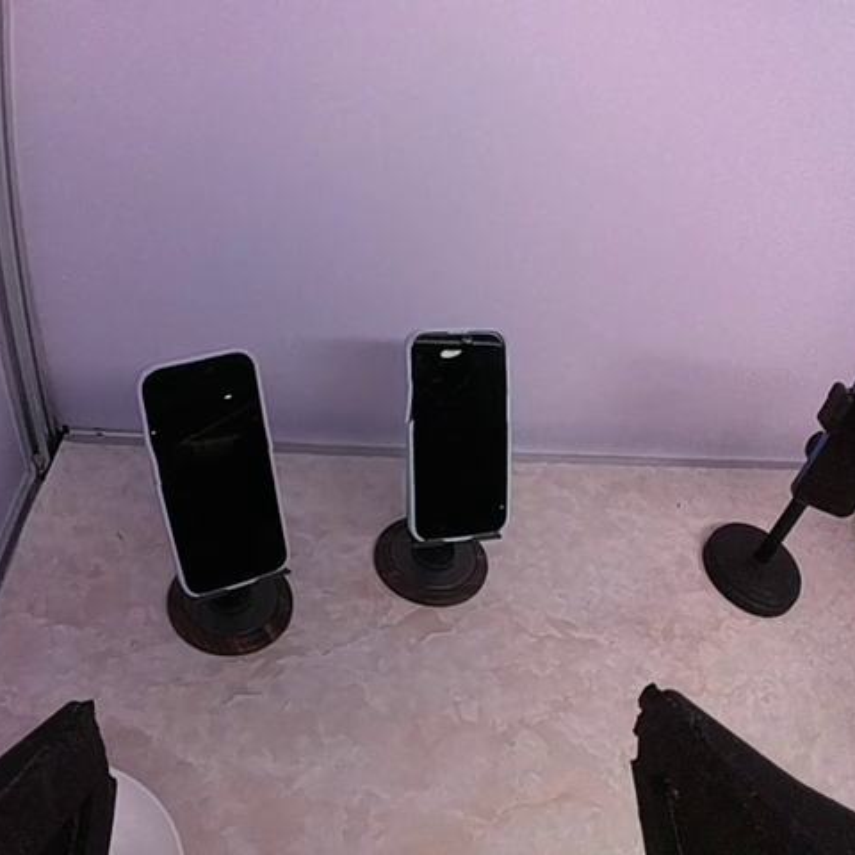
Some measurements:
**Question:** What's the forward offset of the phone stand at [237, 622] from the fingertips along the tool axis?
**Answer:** Approximately 262 millimetres.

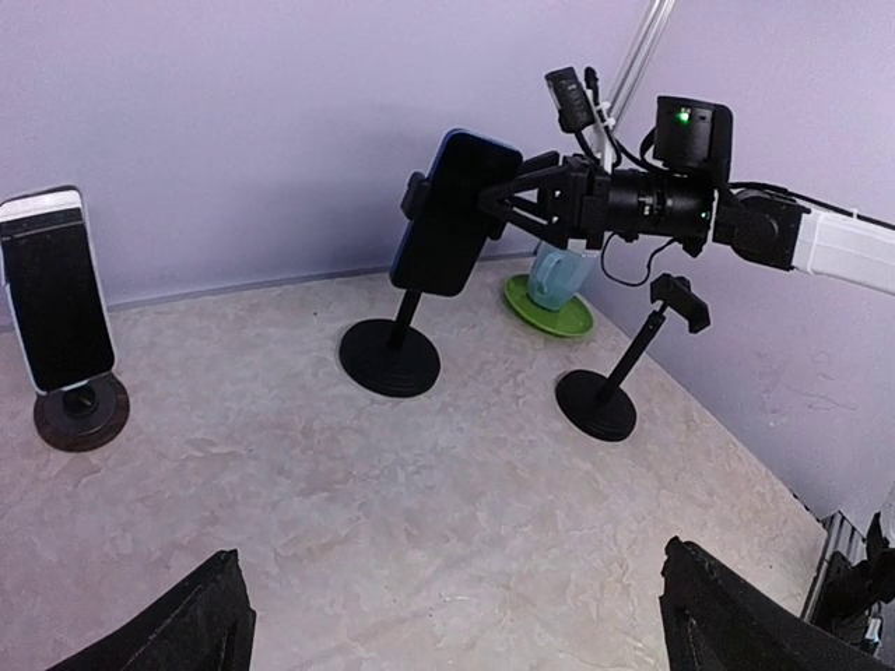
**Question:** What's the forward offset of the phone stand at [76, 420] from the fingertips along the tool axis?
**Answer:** Approximately 205 millimetres.

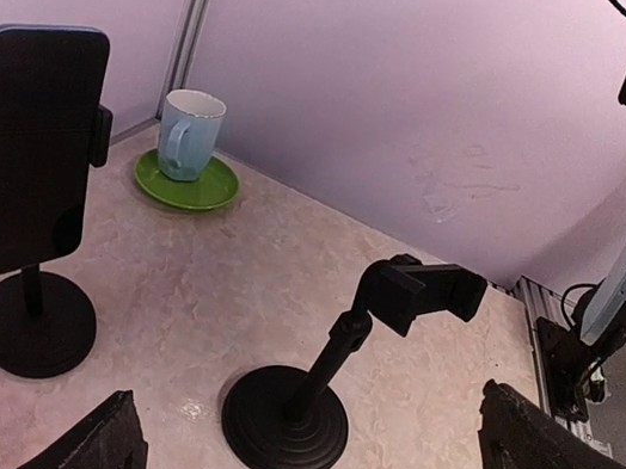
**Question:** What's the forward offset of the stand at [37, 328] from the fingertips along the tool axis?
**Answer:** Approximately 161 millimetres.

